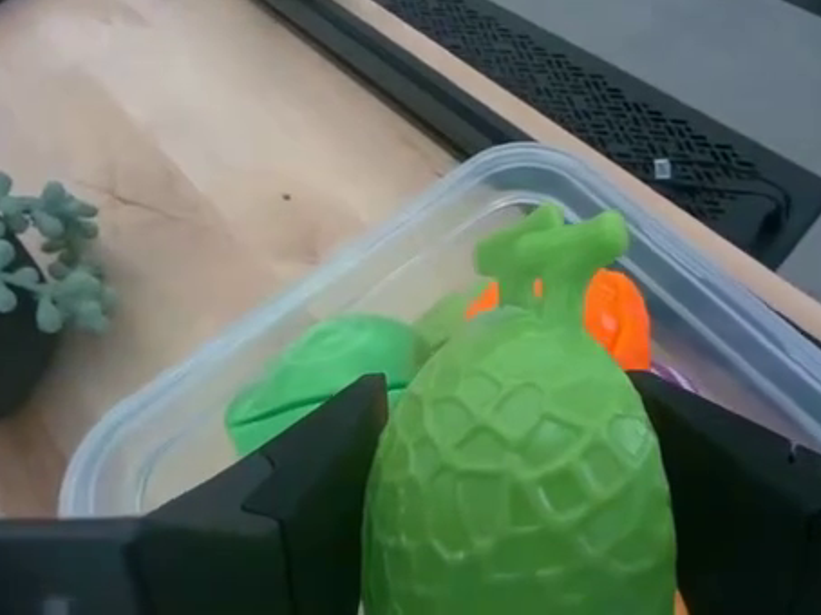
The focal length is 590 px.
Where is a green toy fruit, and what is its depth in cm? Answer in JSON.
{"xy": [518, 518], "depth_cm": 6.6}
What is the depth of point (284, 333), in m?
0.161
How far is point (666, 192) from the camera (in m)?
0.568
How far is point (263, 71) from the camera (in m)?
0.311
